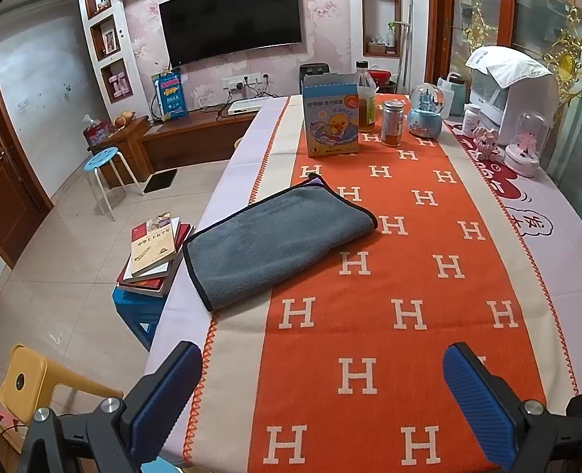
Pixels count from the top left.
- What's the as-the-crow-flies distance from the orange runner at pixel x=396, y=321 to the surface at x=346, y=128?
- The real-world distance between the orange runner at pixel x=396, y=321 and the surface at x=346, y=128 is approximately 45.4 cm.
- Measure how much further back the gray towel at pixel x=275, y=246 is relative to the orange runner at pixel x=396, y=321.
- The gray towel at pixel x=275, y=246 sits deeper in the scene than the orange runner at pixel x=396, y=321, by 10.9 cm.
- Which one is more in the foreground, the surface at x=316, y=103 or the snow globe at pixel x=425, y=110?
- In the comparison between the surface at x=316, y=103 and the snow globe at pixel x=425, y=110, the closer to the camera is the surface at x=316, y=103.
- Compute the depth of the capped jar at pixel x=392, y=117 in camera coordinates.
- The capped jar at pixel x=392, y=117 sits 62.9 cm from the camera.
- What distance is the surface at x=146, y=191 from the camera at?
- The surface at x=146, y=191 sits 218.6 cm from the camera.
- The surface at x=194, y=395 is how far from the camera?
- The surface at x=194, y=395 sits 30.8 cm from the camera.
- I need to know which of the surface at x=346, y=128 and the surface at x=292, y=258 is farther from the camera.
- Given the surface at x=346, y=128 and the surface at x=292, y=258, the farther one from the lens is the surface at x=346, y=128.
- what depth is the surface at x=307, y=157 at
- Measured from the camera, the surface at x=307, y=157 is 67.6 cm away.
